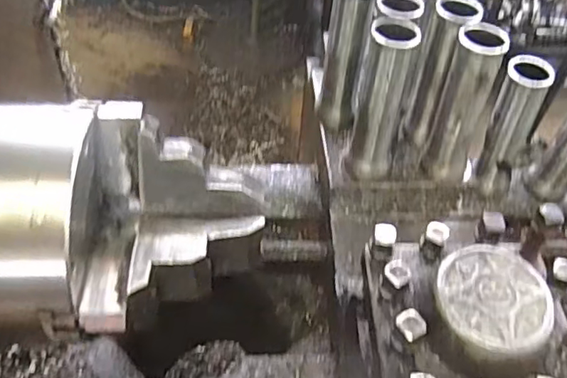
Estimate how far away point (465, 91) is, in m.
0.61
